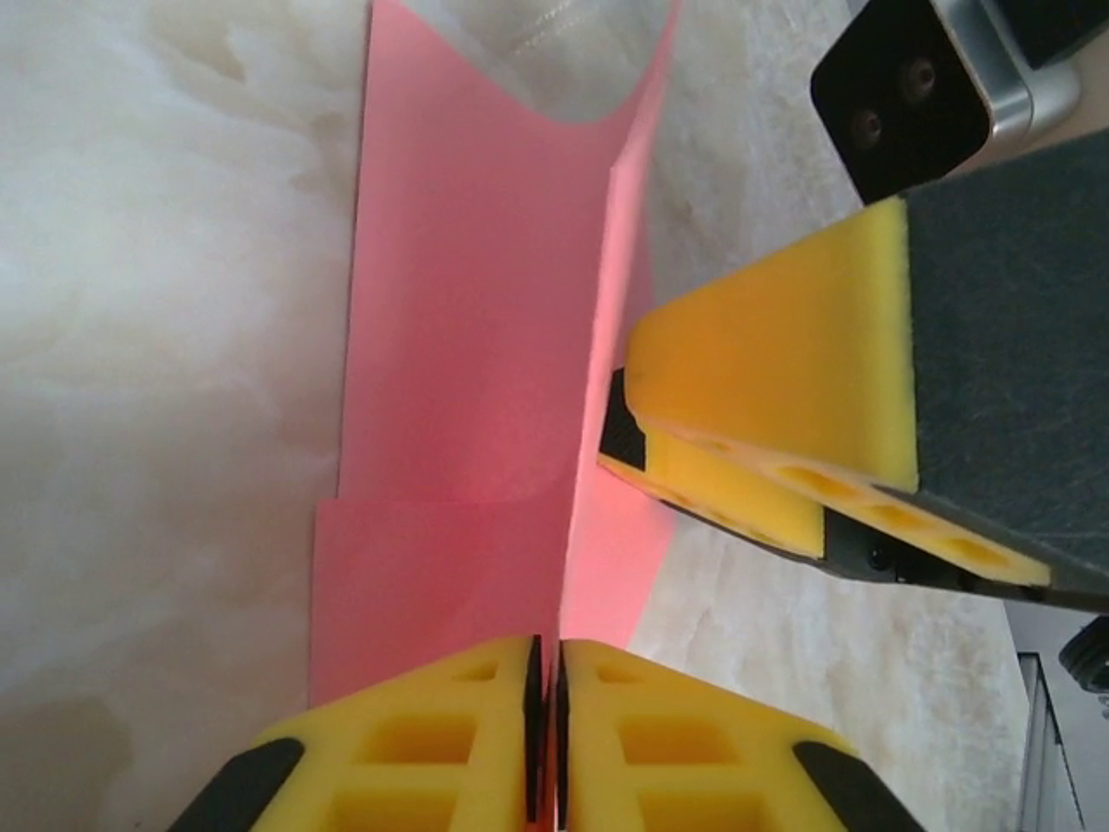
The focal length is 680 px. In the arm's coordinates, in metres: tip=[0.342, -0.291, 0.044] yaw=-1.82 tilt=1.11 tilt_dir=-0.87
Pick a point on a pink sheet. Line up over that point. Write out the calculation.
Pink sheet: pixel (503, 252)
Where the gripper would land: (418, 670)
Offset right in the picture ≈ 0.013 m
Offset up in the picture ≈ 0.085 m
Picture right, in the arm's axes = (cos(yaw), sin(yaw)) = (cos(-1.82), sin(-1.82)) = (-0.247, -0.969)
Picture up, in the arm's axes = (-sin(yaw), cos(yaw)) = (0.969, -0.247)
Move = offset right · picture right + offset up · picture up = 0.013 · (-0.247, -0.969) + 0.085 · (0.969, -0.247) = (0.079, -0.034) m
Target = tip + move = (0.342, -0.291) + (0.079, -0.034) = (0.421, -0.325) m
Distance to move = √(0.079² + (-0.034)²) = 0.086 m
Lined up before moving (within 0.02 m)? 0.086 ≥ 0.02, so no
